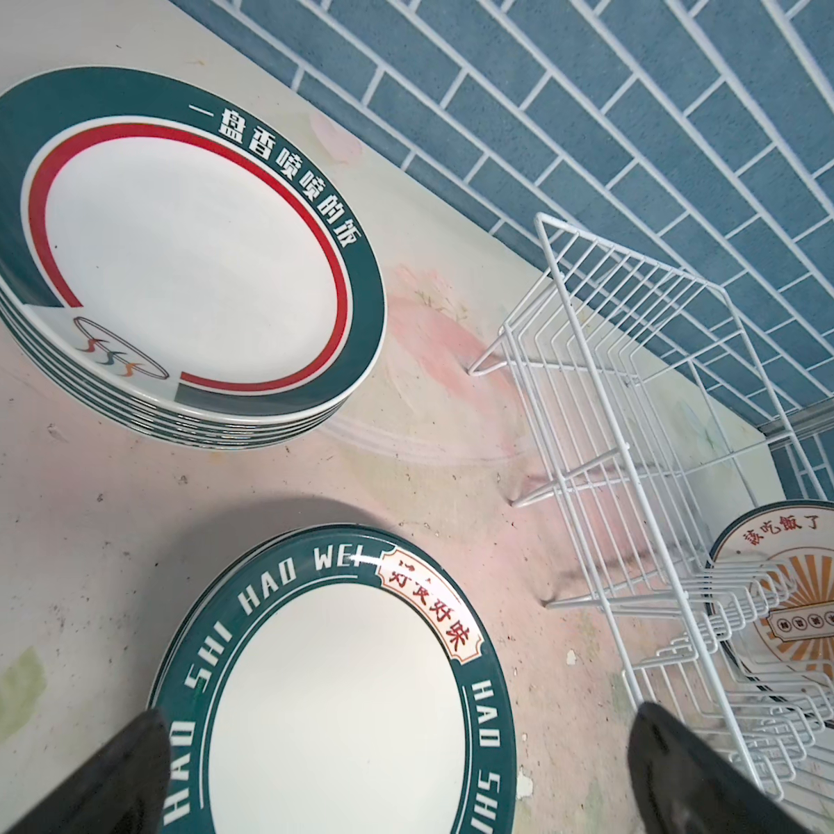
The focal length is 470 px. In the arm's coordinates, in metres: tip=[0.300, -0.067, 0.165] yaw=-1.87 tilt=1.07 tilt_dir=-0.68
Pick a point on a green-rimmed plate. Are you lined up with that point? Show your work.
Green-rimmed plate: at (329, 693)
Spot straight below the gripper: (213, 725)
Error right in the picture ≈ 0.064 m
Error up in the picture ≈ 0.013 m
Picture right, in the arm's axes = (cos(yaw), sin(yaw)) = (cos(-1.87), sin(-1.87)) = (-0.295, -0.956)
Picture up, in the arm's axes = (-sin(yaw), cos(yaw)) = (0.956, -0.295)
Move = error right * picture right + error up * picture up = 0.064 * (-0.295, -0.956) + 0.013 * (0.956, -0.295) = (-0.006, -0.065) m
Goal = tip + move = (0.300, -0.067) + (-0.006, -0.065) = (0.294, -0.132) m
Distance to move = sqrt((-0.006)^2 + (-0.065)^2) = 0.065 m
Lined up (within 0.02 m)? 0.065 >= 0.02, so no
